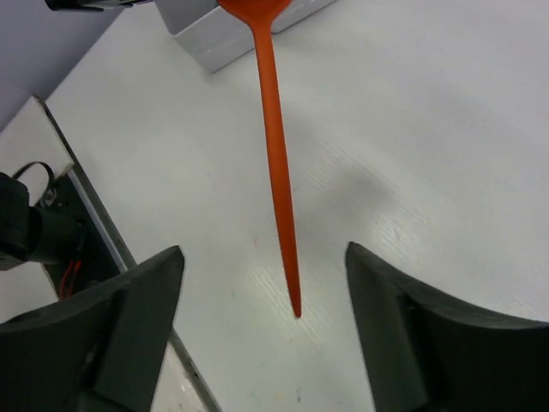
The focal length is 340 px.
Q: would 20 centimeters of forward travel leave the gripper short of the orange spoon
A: no
